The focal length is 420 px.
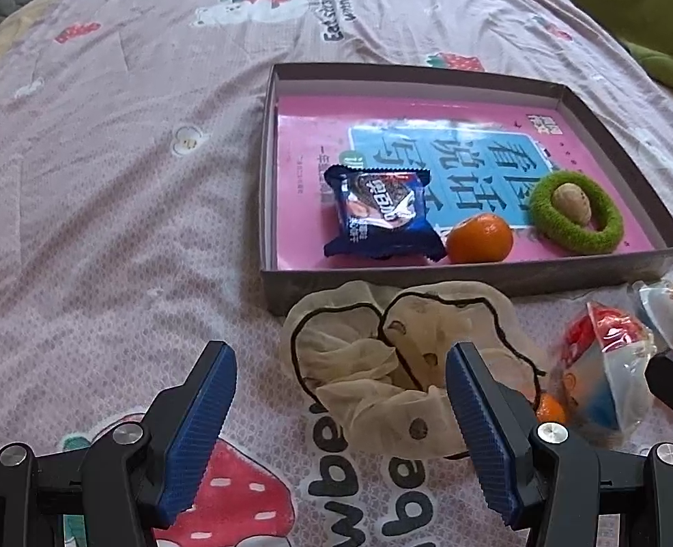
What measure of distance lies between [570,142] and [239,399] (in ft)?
1.172

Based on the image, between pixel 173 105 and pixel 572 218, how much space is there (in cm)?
32.7

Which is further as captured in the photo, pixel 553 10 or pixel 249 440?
pixel 553 10

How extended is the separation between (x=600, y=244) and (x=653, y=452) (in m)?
0.217

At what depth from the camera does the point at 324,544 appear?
15.6cm

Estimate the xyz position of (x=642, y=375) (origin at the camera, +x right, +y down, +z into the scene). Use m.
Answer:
(0.139, 0.050, 0.152)

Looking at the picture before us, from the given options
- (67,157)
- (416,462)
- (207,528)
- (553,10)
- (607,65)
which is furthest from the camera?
(553,10)

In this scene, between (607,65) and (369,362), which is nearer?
(369,362)

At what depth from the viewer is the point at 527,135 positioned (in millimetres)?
342

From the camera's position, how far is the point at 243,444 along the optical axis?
0.177m

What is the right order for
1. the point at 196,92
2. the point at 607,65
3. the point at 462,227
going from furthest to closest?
the point at 607,65, the point at 196,92, the point at 462,227

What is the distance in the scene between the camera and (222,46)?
1.285 feet

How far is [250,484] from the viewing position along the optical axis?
16.6cm

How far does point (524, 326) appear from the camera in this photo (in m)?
0.224

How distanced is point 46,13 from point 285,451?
707 mm

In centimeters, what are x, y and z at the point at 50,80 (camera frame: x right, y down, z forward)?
(-31.0, -20.0, 34.1)

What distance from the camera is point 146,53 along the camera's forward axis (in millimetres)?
377

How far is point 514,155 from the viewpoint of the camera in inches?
12.61

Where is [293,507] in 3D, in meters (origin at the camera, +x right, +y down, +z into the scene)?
(-0.019, 0.101, 0.160)

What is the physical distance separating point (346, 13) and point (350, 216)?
37.5 cm

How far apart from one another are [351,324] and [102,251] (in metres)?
0.164

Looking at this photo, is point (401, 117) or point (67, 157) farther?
point (401, 117)

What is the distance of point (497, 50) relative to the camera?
0.451 m
